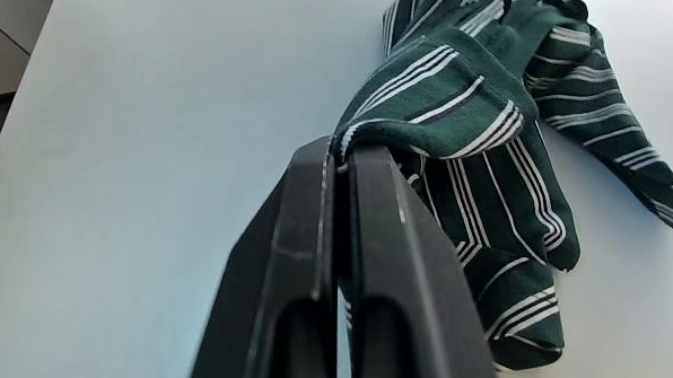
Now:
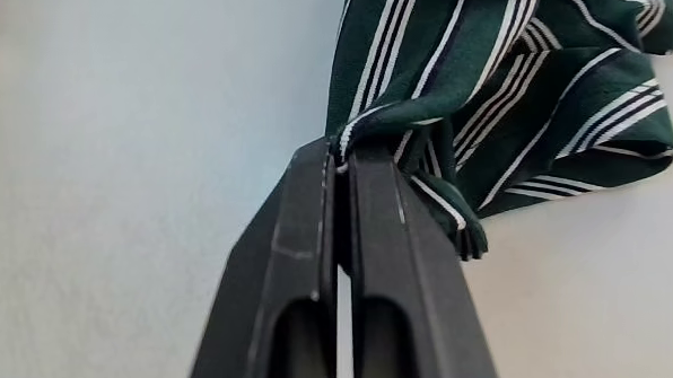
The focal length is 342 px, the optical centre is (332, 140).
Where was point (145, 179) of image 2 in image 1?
out of view
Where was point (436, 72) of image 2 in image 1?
moved
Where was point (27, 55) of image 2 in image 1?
[6, 261]
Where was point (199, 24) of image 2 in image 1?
[200, 252]
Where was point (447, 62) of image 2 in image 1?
moved
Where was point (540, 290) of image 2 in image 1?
out of view
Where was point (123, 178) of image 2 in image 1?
out of view
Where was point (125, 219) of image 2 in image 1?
out of view
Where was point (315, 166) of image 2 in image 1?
on the gripper
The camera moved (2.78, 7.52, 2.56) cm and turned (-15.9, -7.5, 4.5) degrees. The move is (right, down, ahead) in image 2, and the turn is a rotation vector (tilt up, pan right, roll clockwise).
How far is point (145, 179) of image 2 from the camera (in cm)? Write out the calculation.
Same point in image 1: out of view, so can't triangulate
Depth ≈ 16.2 cm
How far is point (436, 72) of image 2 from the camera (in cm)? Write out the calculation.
Same point in image 1: it moved, so can't triangulate
Depth ≈ 10.6 cm
